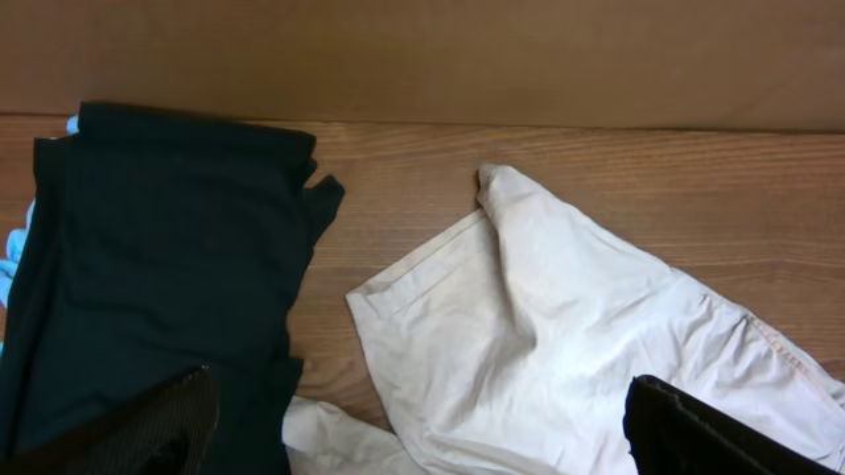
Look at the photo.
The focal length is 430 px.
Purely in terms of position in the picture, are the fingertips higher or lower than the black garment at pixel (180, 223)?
Lower.
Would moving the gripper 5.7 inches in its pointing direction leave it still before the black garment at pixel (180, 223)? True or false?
True.
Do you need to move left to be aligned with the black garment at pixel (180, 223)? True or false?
True.
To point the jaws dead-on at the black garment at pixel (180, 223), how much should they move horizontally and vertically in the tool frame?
Left by 9.2 inches and down by 3.7 inches.
